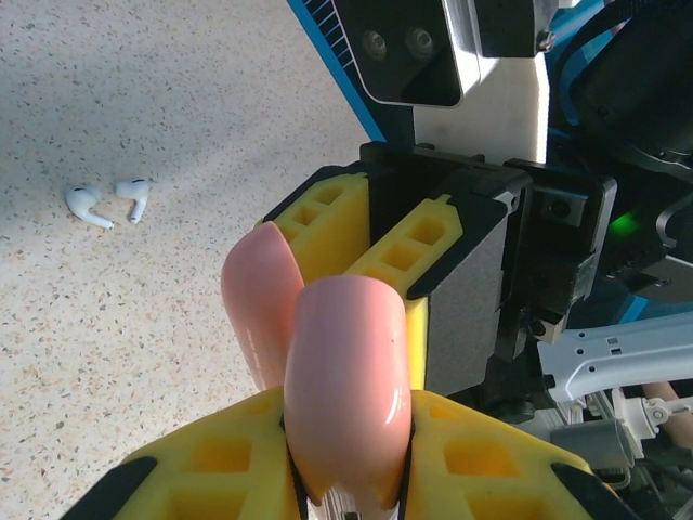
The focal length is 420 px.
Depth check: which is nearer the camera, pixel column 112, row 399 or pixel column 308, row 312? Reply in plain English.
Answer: Comparing pixel column 112, row 399 and pixel column 308, row 312, the smaller distance from the camera belongs to pixel column 308, row 312.
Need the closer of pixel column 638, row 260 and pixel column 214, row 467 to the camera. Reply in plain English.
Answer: Of pixel column 638, row 260 and pixel column 214, row 467, the lower depth value goes to pixel column 214, row 467.
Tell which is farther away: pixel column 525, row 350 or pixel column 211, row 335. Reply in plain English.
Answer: For pixel column 525, row 350 versus pixel column 211, row 335, the deeper object is pixel column 525, row 350.
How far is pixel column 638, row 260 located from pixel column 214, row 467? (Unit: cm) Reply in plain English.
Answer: Pixel column 638, row 260 and pixel column 214, row 467 sit about 21.7 cm from each other.
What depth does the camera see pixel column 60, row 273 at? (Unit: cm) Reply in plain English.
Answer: Pixel column 60, row 273 is at a depth of 25.4 cm.
